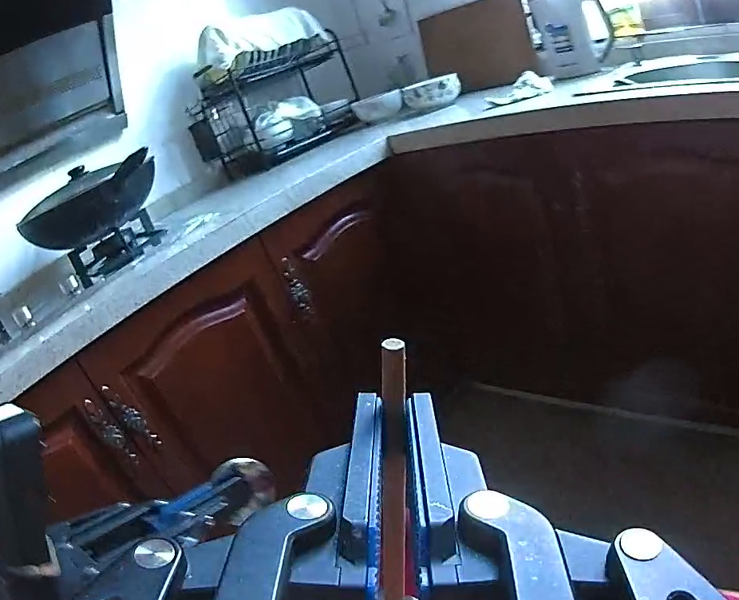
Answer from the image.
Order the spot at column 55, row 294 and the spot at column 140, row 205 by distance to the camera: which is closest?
spot at column 55, row 294
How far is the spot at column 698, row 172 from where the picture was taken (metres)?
0.664
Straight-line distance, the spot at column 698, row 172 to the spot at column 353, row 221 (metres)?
0.691
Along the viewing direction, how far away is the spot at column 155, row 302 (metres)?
0.745
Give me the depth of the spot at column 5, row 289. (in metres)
0.978
